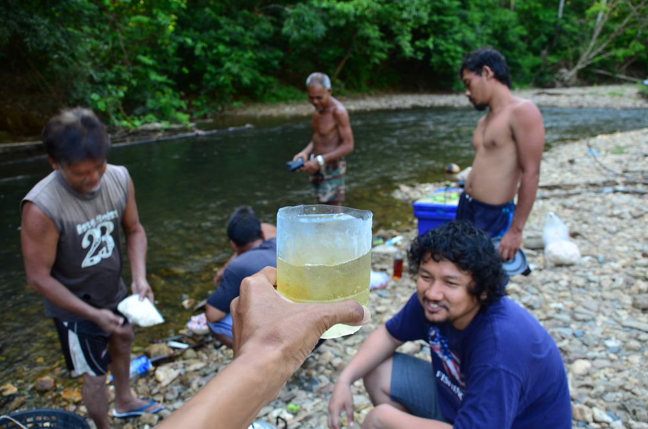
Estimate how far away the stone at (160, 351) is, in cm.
391.4
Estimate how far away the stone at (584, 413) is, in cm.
262.1
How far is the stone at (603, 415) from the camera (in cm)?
259.0
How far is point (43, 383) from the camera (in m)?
3.539
